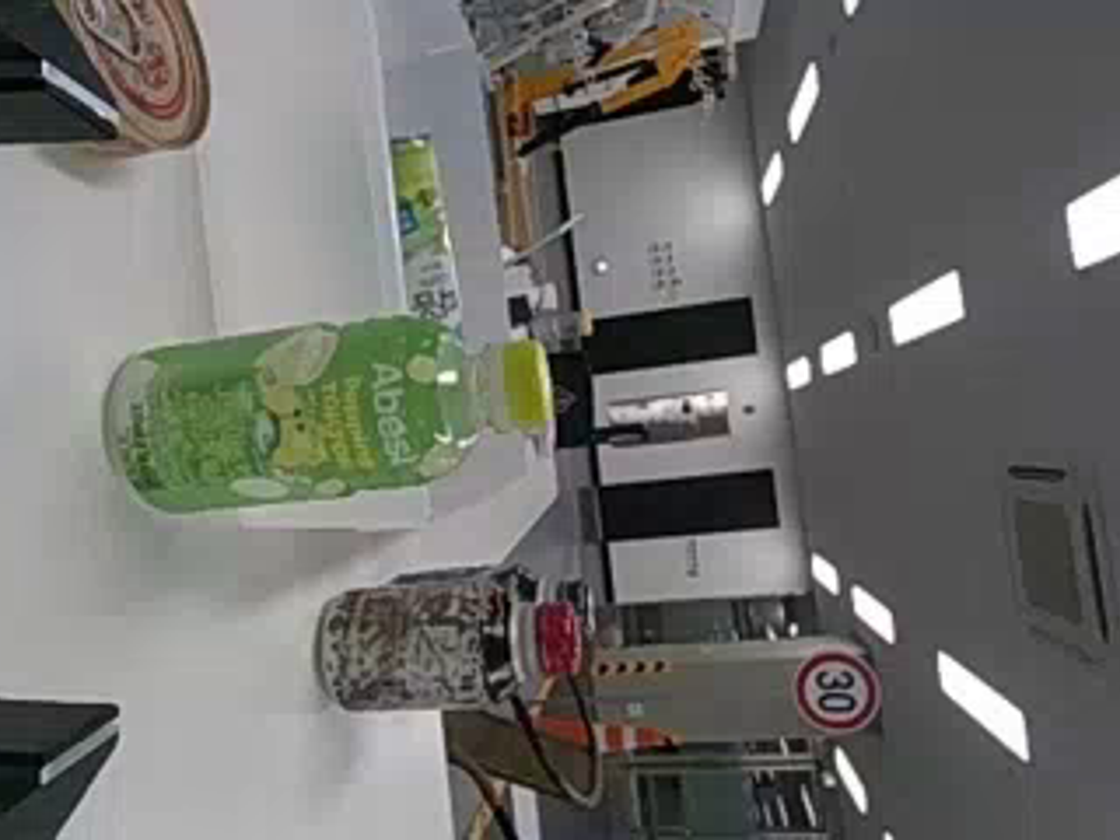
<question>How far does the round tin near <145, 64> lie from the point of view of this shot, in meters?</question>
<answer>0.26</answer>
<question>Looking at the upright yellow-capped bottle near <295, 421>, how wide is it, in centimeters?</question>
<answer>6</answer>
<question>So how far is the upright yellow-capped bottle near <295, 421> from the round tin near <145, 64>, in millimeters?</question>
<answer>137</answer>
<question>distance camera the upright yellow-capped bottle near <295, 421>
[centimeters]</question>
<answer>26</answer>
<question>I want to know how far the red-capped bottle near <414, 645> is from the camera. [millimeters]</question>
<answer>388</answer>
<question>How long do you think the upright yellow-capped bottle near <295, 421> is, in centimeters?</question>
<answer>15</answer>
